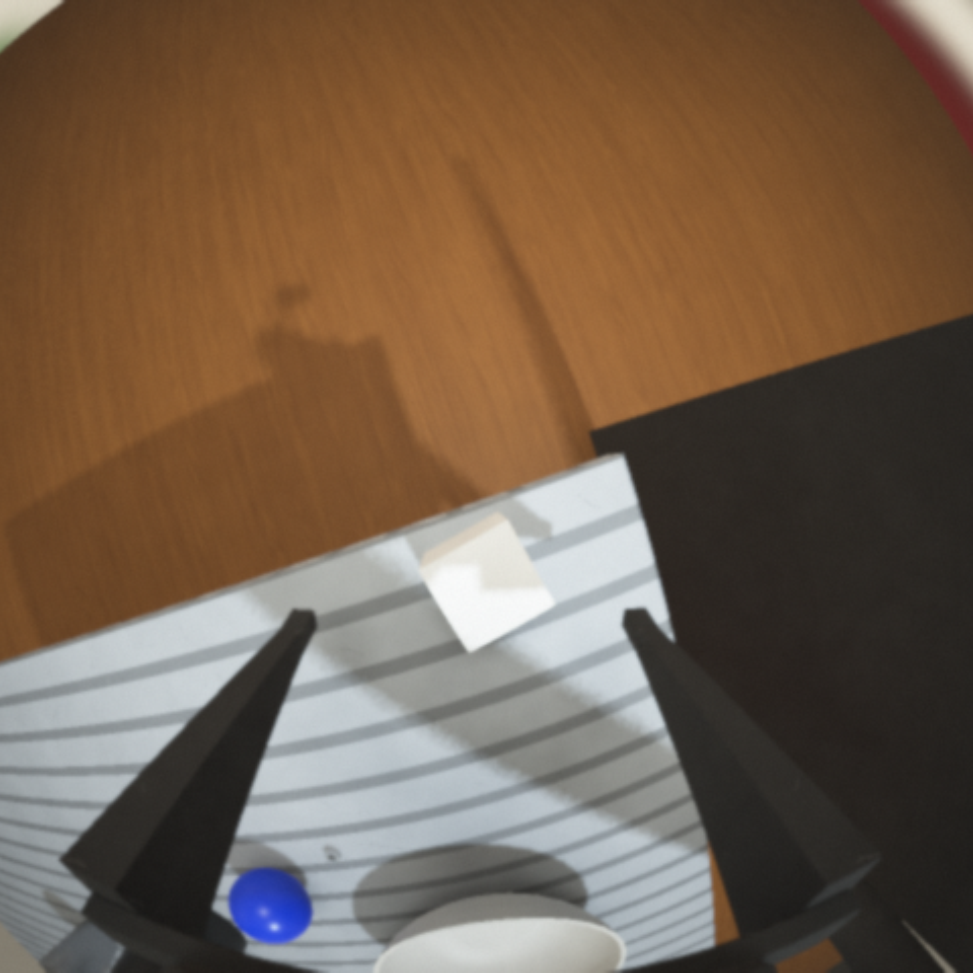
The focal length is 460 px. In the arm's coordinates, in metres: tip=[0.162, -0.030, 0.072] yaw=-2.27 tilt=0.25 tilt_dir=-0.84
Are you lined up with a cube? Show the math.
Cube: at (485, 582)
Where the gripper would land: (467, 604)
Error right in the picture ≈ 0.007 m
Error up in the picture ≈ 0.009 m
Picture right, in the arm's axes = (cos(yaw), sin(yaw)) = (cos(-2.27), sin(-2.27)) = (-0.644, -0.765)
Picture up, in the arm's axes = (-sin(yaw), cos(yaw)) = (0.765, -0.644)
Move = error right × picture right + error up × picture up = 0.007 × (-0.644, -0.765) + 0.009 × (0.765, -0.644) = (0.002, -0.011) m
Target = tip + move = (0.162, -0.030) + (0.002, -0.011) = (0.164, -0.041) m
Distance to move = √(0.002² + (-0.011)²) = 0.011 m
Lined up (within 0.02 m)? 0.011 < 0.02, so yes
